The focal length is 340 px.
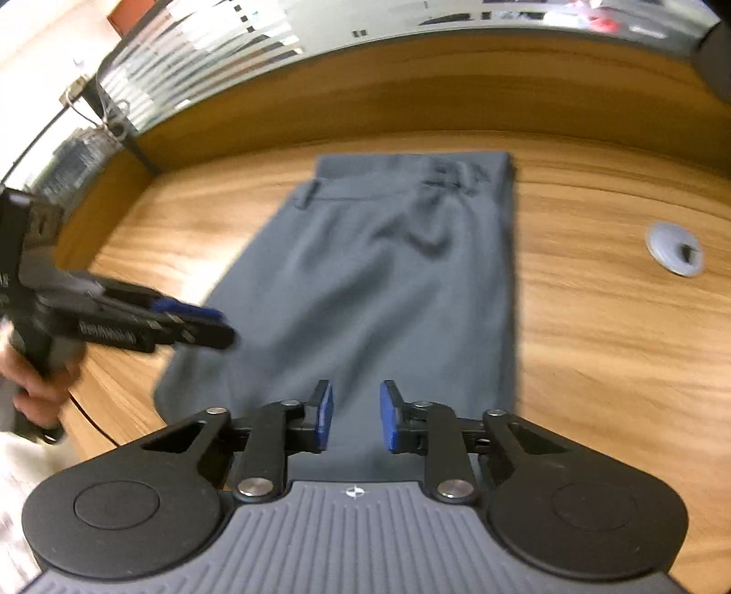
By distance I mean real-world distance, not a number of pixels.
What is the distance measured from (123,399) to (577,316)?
49.7 centimetres

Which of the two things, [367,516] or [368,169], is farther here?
[368,169]

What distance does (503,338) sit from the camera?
0.217 m

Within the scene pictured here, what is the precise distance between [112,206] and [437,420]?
96.1 centimetres

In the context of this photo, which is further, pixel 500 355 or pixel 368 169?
pixel 368 169

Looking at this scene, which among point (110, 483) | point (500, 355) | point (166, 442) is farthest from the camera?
point (500, 355)

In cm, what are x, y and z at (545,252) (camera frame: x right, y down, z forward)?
(13.6, -4.8, 23.4)

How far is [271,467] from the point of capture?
0.064 meters

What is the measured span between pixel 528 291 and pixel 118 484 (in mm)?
247

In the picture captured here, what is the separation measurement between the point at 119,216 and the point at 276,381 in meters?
0.798

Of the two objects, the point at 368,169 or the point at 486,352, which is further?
the point at 368,169

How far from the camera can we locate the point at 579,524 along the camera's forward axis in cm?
4.3

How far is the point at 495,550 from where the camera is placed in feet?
0.137

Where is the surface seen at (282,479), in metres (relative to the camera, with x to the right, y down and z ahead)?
(-0.017, 0.032, 0.060)

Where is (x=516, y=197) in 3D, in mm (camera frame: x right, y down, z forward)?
(131, -105, 272)

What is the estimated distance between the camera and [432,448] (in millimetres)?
74

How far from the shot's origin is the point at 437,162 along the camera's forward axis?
32.8cm

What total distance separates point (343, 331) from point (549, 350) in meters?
0.155

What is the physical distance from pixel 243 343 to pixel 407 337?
0.500 ft

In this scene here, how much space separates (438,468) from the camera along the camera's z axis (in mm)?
65

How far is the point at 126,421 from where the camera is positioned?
1.071ft

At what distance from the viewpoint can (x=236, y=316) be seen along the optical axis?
0.318m

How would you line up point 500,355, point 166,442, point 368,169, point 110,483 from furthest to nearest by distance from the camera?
1. point 368,169
2. point 500,355
3. point 166,442
4. point 110,483
